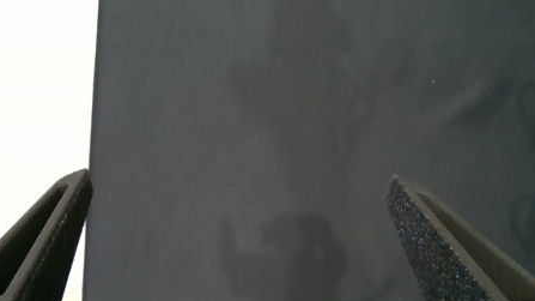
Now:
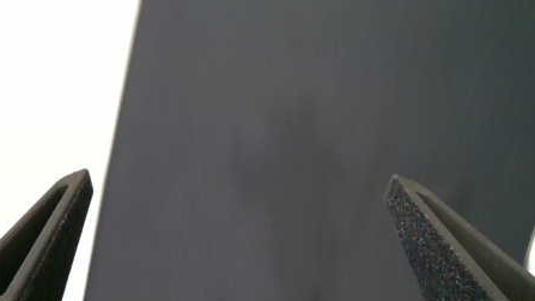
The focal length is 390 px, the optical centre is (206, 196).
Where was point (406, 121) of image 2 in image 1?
[439, 4]
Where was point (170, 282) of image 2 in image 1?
[173, 201]
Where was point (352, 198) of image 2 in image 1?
[370, 101]
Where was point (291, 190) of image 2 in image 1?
[301, 95]
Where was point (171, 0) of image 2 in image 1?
out of view
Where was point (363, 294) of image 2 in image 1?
[378, 206]
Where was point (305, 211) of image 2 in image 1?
[317, 119]
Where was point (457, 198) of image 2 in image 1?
[492, 95]
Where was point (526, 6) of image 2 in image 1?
out of view
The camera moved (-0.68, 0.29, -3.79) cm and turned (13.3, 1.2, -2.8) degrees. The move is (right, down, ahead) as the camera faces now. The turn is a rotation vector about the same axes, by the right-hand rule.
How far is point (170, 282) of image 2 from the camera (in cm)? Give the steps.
In image 1: (173, 201)
Lens distortion: small
Without the rotation = (173, 201) rotated by (-13.3, -1.2, 2.8) degrees = (161, 292)
Shift in y = 292 - 282 = 10 px
Pixels from centre = 292 - 196 = 96 px
Depth = (focal length * move down - pixels from centre * move ahead) / shift = (390 * 0.29 - 96 * (-3.79)) / 10 = (113.1 - (-363.84)) / 10 = 476.94 / 10 = 47.7 cm
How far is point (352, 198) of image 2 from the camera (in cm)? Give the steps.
In image 1: (370, 101)
Lens distortion: small
Without the rotation = (370, 101) rotated by (-13.3, -1.2, 2.8) degrees = (358, 201)
Shift in x = 358 - 352 = 6 px, too small to triangulate
Depth by eye: about 45.9 cm
